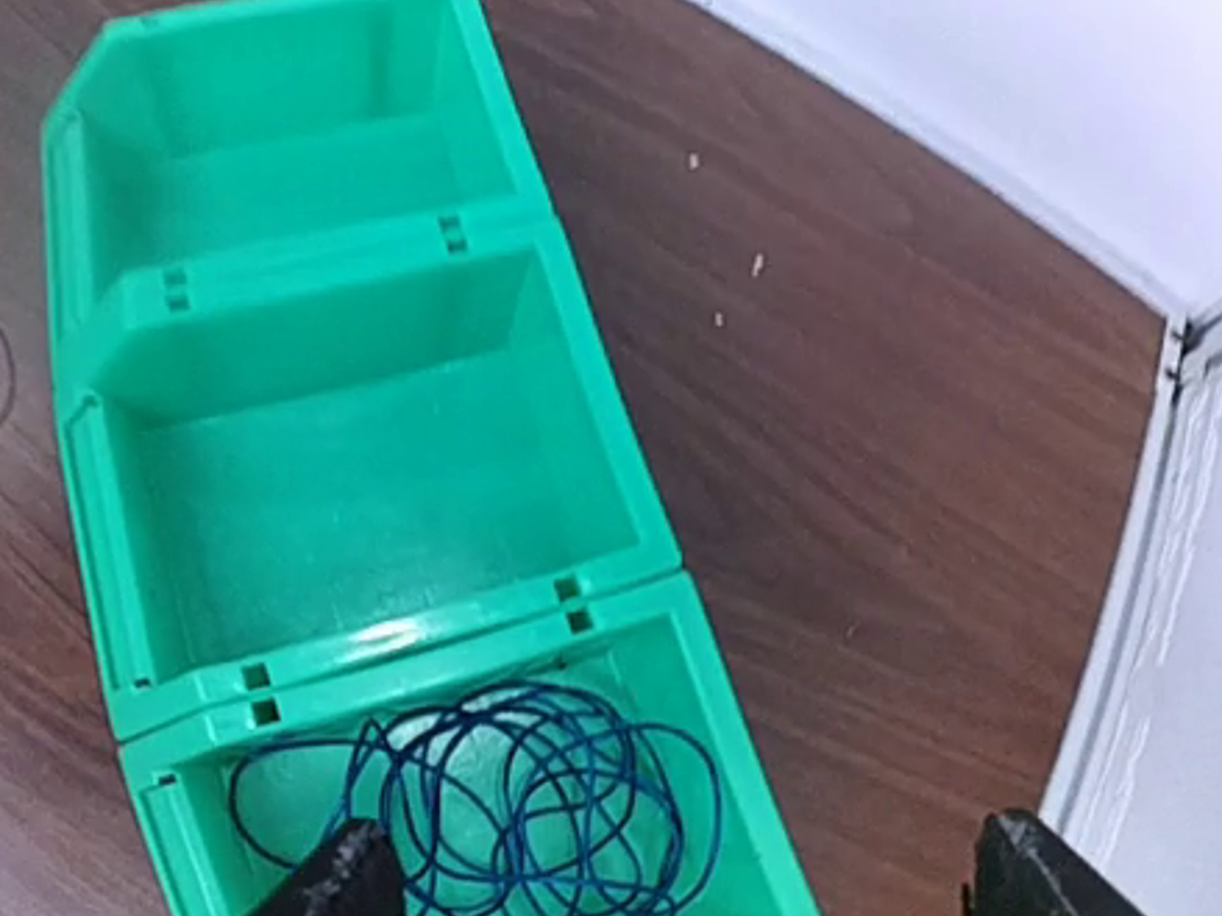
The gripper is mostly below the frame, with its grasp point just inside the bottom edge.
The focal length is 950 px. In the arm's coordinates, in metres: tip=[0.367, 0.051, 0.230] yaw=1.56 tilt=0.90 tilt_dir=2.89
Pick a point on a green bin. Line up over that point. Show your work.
Green bin: pixel (268, 12)
Where the gripper would land: (495, 818)
Gap right in the picture ≈ -0.112 m
Gap up in the picture ≈ 0.262 m
Picture right, in the arm's axes = (cos(yaw), sin(yaw)) = (cos(1.56), sin(1.56)) = (0.011, 1.000)
Picture up, in the arm's axes = (-sin(yaw), cos(yaw)) = (-1.000, 0.011)
Move = gap right * picture right + gap up * picture up = -0.112 * (0.011, 1.000) + 0.262 * (-1.000, 0.011) = (-0.263, -0.109) m
New position = tip + move = (0.367, 0.051) + (-0.263, -0.109) = (0.104, -0.058) m
Distance to move = sqrt((-0.263)^2 + (-0.109)^2) = 0.285 m
Lined up to begin with (within 0.02 m)? 0.285 >= 0.02, so no
